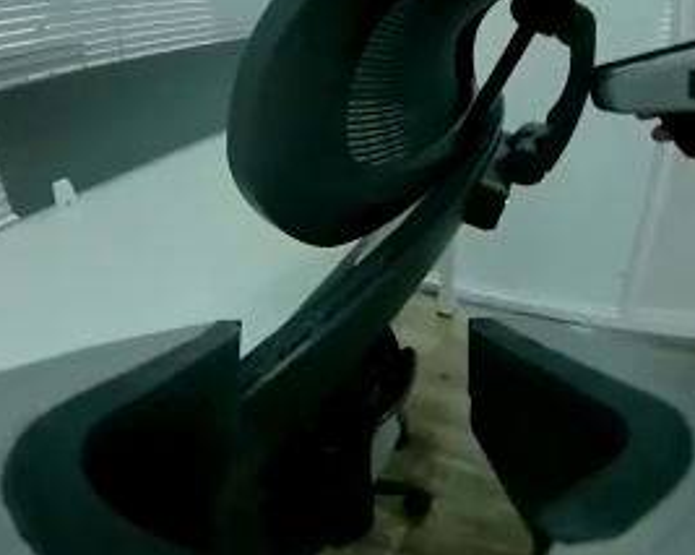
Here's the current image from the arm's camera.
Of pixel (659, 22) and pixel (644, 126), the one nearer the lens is pixel (659, 22).
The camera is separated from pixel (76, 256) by 23.2 inches.
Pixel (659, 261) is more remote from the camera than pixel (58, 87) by 19.3 inches.
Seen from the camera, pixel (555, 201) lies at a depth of 45.7 inches.
